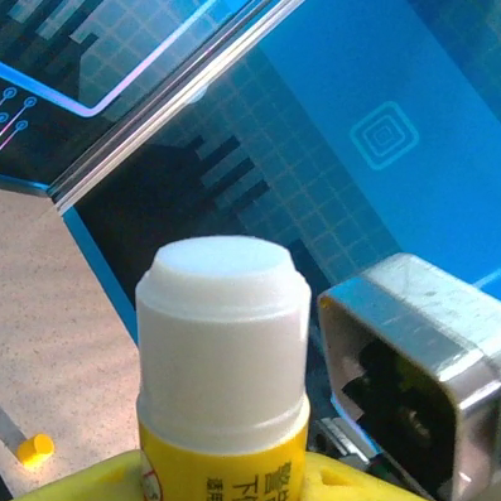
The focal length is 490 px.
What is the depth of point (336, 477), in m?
0.081
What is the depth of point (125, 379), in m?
0.703
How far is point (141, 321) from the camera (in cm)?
6.2
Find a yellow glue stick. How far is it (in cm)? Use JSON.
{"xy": [223, 299], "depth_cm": 5.7}
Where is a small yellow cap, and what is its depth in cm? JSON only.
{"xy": [39, 447], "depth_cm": 47.5}
